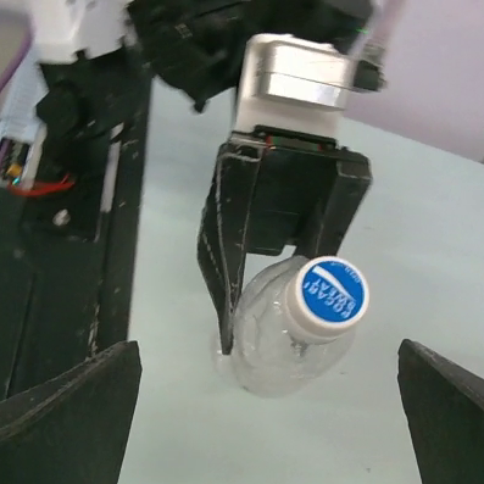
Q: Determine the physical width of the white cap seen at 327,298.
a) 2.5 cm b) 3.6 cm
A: b
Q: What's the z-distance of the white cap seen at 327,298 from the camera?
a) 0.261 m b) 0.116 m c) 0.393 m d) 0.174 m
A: d
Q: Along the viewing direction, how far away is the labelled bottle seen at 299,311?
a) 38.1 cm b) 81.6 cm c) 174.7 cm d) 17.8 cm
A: d
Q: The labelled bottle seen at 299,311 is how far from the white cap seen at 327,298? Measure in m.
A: 0.012 m
